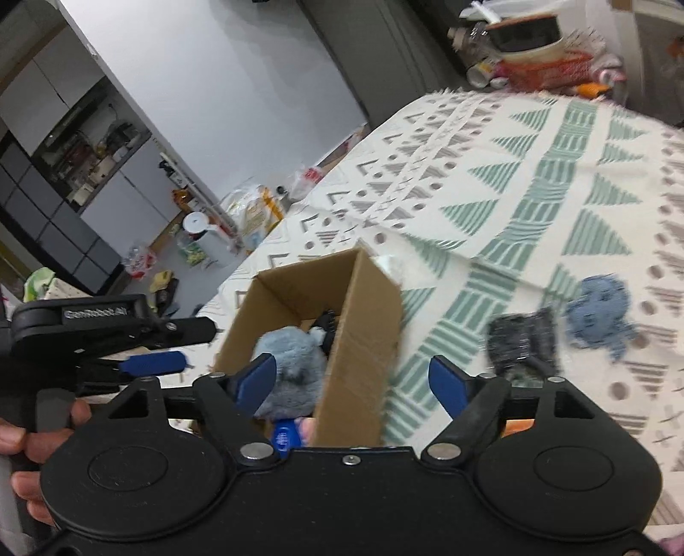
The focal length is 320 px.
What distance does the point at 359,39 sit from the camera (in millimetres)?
1157

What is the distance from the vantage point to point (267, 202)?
128.6 centimetres

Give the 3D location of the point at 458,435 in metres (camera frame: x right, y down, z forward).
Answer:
(0.023, 0.033, 0.061)

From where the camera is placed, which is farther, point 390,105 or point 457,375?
point 390,105

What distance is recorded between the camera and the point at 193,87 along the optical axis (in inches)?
41.26

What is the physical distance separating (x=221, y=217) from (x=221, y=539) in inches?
64.73

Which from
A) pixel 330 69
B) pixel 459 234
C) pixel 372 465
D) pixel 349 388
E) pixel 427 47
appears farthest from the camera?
pixel 330 69

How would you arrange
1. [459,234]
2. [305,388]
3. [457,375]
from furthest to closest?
[459,234], [305,388], [457,375]

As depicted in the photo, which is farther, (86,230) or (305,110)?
(86,230)

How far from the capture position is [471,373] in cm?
25.8

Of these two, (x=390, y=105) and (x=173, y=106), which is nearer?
(x=173, y=106)

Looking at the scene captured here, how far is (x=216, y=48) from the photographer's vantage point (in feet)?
3.348

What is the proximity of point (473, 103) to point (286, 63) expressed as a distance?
1.146 meters

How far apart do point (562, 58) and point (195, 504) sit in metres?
0.717

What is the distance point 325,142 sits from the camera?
154.9 cm

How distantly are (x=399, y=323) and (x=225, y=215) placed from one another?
1.302m

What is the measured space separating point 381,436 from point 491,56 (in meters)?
0.836

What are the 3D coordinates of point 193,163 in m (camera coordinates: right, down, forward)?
(-0.684, -0.509, 1.194)

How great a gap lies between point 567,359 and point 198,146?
1430 mm

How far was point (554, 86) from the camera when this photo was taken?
1.427ft

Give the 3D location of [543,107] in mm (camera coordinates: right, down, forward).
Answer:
(332, -300, 418)

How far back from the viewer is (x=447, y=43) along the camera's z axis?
60.7 centimetres

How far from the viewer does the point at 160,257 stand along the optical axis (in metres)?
2.115
